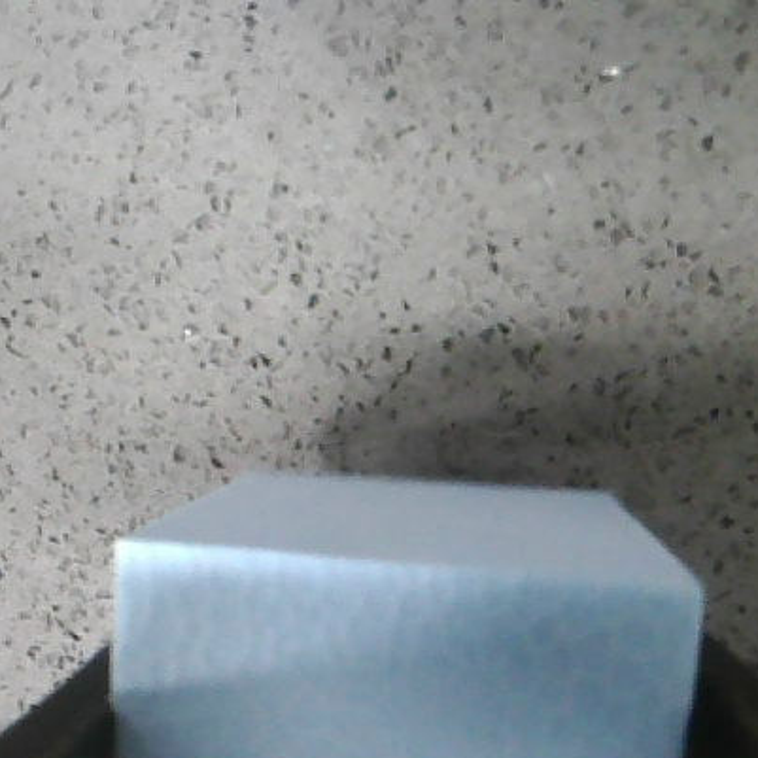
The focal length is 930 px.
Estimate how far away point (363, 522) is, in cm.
10.9
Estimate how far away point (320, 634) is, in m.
0.088
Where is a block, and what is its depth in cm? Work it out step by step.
Position in the image: (403, 662)
Edges: (112, 690), (694, 690)
Apparent size = 694 - 112 = 582 px
True size ≈ 5.6 cm
Distance = focal length * true size / apparent size = 930 * 5.6 / 582 = 8.9 cm
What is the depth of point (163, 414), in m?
0.177
